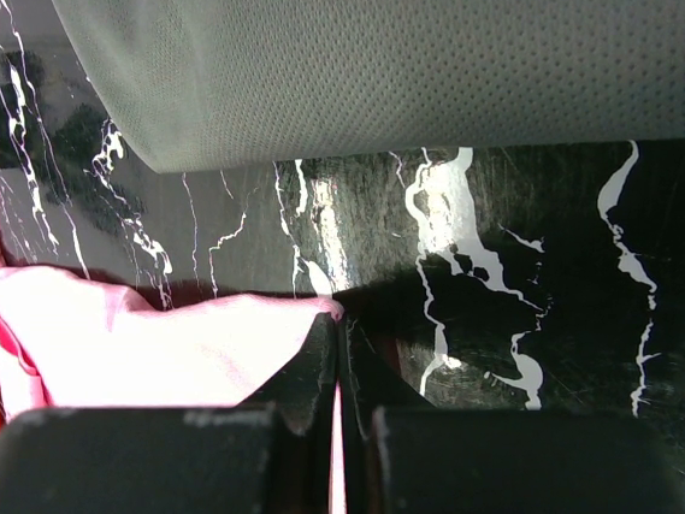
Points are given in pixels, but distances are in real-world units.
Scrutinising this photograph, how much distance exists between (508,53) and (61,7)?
0.467 feet

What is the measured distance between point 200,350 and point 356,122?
162 mm

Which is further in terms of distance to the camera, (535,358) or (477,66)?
(535,358)

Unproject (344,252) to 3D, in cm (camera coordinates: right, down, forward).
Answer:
(0.1, -0.1, 14.7)

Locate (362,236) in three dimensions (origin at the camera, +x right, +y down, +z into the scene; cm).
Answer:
(0.6, -0.6, 14.0)

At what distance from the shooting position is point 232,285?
19.3cm

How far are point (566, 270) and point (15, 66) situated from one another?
0.949ft

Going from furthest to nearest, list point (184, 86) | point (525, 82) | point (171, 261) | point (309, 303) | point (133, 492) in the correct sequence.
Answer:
point (171, 261), point (309, 303), point (184, 86), point (525, 82), point (133, 492)

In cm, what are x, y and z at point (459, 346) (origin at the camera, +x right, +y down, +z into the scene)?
(3.3, 2.5, 13.2)

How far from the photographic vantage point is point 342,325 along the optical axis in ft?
0.439

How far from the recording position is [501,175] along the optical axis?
108 millimetres

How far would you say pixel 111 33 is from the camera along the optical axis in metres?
0.133

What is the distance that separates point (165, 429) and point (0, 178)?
1.256ft

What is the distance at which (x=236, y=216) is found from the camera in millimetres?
175

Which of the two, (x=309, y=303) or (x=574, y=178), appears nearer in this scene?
(x=574, y=178)

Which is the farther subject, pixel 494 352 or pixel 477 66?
pixel 494 352

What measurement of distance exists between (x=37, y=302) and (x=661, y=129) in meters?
0.404

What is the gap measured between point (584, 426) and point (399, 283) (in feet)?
0.343

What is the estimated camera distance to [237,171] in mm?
166

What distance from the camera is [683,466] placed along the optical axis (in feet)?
0.342

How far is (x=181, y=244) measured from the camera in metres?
0.207

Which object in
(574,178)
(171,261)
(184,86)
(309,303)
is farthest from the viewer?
(171,261)

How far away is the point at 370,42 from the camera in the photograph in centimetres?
7.7
